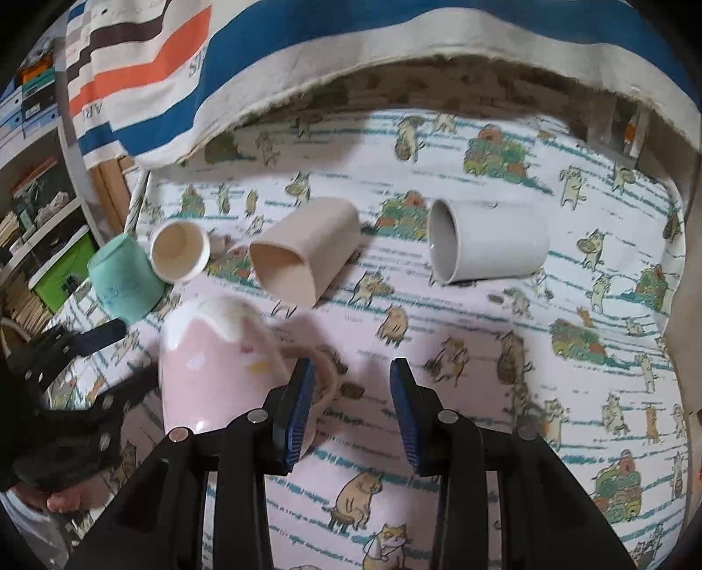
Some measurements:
Compute the depth of the spot at 238,101 in camera coordinates. Give it in centimeters. Roughly is fine.
=> 19
Compute the depth of the spot at 212,150 in camera coordinates. Give it in centimeters. Roughly is fine.
=> 35
I need the actual distance from the spot at 238,101 to the spot at 212,150, not the on-screen one. Give it in centimeters. Roughly is fine.
=> 20
